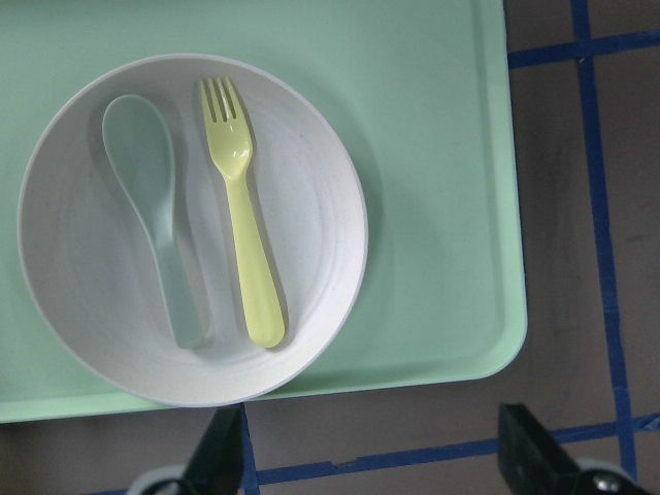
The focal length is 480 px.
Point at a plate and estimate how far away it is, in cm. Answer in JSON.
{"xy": [86, 253], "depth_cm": 28.9}
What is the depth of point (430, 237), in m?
0.294
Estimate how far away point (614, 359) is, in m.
0.300
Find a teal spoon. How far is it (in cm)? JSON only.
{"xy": [136, 134], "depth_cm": 27.7}
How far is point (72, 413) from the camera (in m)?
0.294
